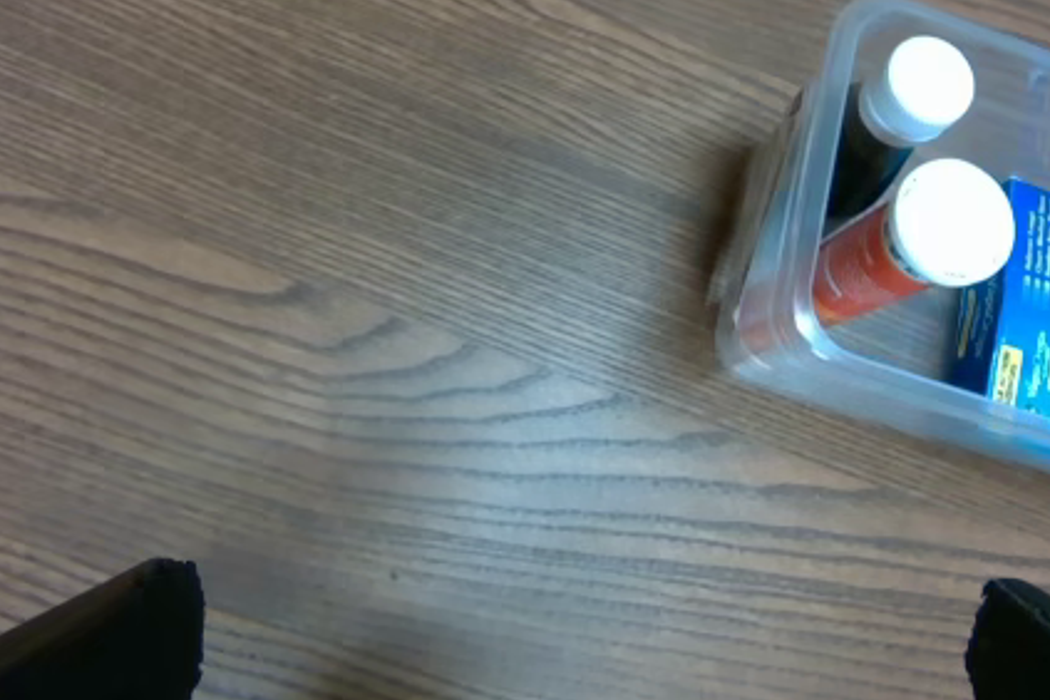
Question: How wide must the gripper open to fit around the bottle at 932,242?
Answer: 0.027 m

